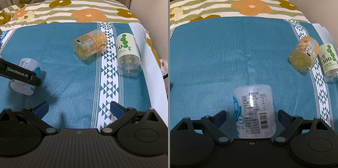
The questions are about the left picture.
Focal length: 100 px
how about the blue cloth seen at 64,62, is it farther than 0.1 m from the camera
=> Yes
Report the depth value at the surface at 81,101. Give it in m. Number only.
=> 0.212
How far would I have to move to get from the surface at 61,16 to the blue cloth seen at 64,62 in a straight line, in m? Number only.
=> 0.655
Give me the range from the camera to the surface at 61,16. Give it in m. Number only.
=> 0.647
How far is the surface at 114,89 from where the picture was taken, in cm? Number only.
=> 22.3
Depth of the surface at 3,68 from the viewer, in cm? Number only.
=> 10.7
